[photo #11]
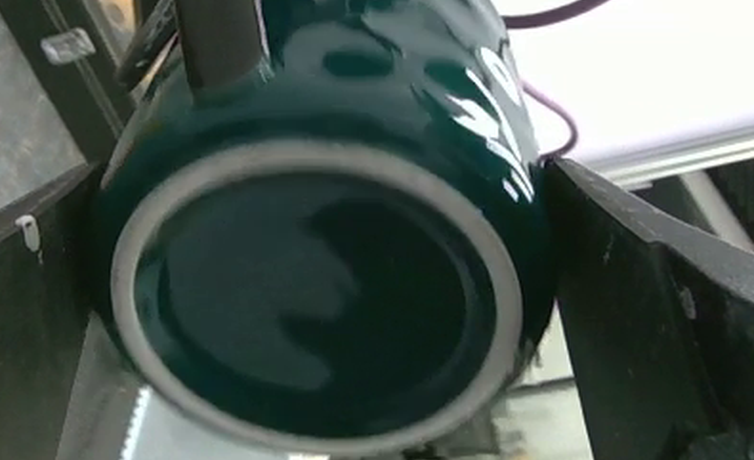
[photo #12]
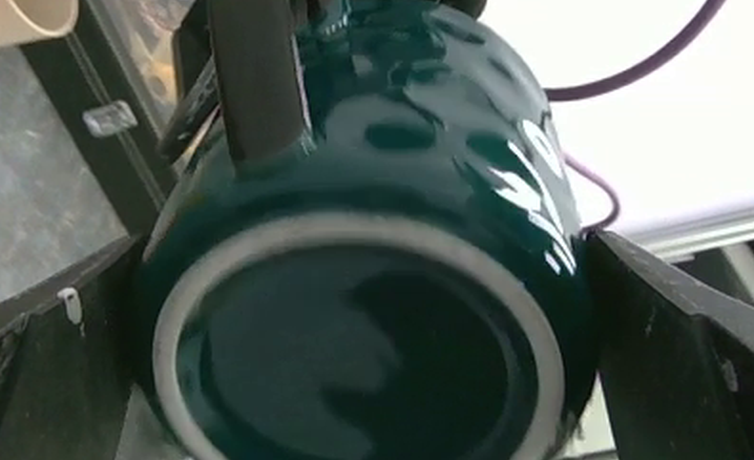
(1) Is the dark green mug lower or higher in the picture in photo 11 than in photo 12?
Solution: higher
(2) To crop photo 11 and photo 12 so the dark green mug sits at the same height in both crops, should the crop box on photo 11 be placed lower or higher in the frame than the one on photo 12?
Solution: higher
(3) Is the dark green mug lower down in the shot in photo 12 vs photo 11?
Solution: yes
